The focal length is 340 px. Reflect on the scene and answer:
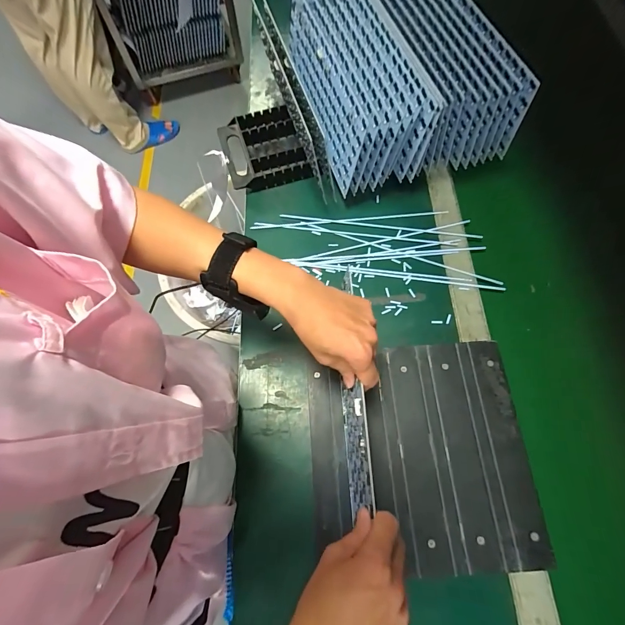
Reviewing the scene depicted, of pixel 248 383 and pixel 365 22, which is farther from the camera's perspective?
pixel 365 22

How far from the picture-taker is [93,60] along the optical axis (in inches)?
48.05

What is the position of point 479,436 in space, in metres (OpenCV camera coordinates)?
(0.199, 0.147, 0.397)

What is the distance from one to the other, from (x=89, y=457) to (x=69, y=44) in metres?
1.57

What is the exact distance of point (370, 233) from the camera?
520 mm

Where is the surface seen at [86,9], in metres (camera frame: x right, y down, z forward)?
(-0.724, -0.970, 1.085)

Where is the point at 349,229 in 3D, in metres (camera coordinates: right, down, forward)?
(0.058, -0.130, 0.524)

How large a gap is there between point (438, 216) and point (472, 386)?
26.6 cm

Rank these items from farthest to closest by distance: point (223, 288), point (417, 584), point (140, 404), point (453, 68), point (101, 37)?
point (101, 37) > point (453, 68) > point (417, 584) > point (223, 288) > point (140, 404)

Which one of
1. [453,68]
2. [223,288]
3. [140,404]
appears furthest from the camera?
[453,68]

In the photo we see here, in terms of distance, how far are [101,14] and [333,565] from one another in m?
1.90

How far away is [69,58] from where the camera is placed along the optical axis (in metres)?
1.20

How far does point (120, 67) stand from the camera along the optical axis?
1.55m

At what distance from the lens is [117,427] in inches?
6.85

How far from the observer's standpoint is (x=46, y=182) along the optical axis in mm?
208

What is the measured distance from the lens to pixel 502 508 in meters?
0.37

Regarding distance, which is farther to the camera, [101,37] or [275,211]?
[101,37]

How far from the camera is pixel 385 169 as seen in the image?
494mm

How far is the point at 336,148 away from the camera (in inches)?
19.92

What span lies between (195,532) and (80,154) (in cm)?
31.8

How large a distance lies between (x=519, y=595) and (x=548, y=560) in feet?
0.16

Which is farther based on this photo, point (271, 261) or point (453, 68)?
point (453, 68)

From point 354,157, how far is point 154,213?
28.6 cm
